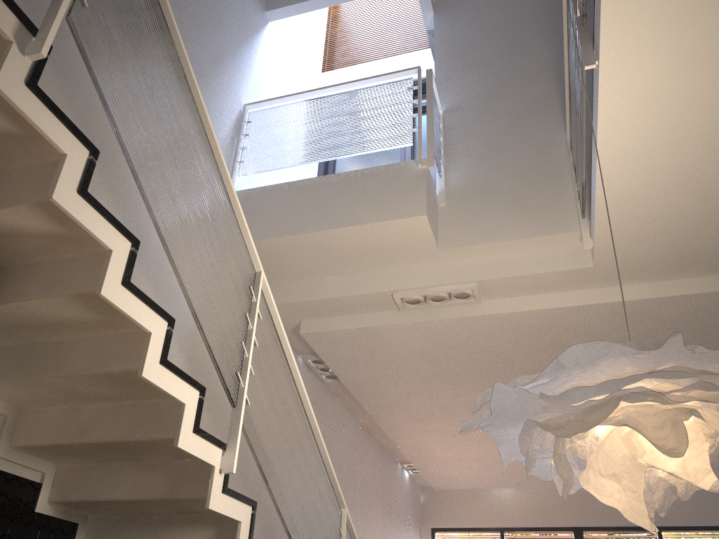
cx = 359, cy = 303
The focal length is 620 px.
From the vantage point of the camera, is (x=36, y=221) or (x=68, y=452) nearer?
(x=36, y=221)

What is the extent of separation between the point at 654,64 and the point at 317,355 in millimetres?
3822

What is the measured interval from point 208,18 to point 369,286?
2476 mm

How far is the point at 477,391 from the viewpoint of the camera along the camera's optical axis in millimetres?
6212

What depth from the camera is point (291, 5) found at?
5961 millimetres

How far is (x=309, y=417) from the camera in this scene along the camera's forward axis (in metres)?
3.54

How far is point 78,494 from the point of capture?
9.18ft

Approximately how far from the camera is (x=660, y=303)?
453 centimetres

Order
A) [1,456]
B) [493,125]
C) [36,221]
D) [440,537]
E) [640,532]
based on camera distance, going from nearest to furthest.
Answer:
[36,221], [1,456], [493,125], [640,532], [440,537]

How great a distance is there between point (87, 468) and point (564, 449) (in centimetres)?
213

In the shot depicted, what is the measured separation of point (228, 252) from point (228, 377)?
566mm

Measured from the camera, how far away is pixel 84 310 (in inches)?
89.0

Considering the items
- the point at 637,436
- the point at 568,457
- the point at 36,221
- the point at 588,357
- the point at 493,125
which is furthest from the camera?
the point at 493,125

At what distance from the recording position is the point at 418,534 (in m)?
9.86

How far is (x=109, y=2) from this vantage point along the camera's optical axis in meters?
2.16

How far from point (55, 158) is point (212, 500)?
144 cm

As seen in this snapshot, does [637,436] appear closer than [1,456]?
Yes

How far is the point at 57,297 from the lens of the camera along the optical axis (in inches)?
85.9

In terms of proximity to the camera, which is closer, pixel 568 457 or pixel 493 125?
pixel 568 457

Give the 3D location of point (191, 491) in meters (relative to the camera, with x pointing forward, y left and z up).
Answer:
(2.64, 0.71, -0.80)

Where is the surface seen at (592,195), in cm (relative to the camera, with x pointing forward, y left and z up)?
(391, -146, 68)

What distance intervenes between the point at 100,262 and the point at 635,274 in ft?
12.0

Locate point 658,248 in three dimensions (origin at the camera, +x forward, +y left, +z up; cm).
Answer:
(415, -200, 37)
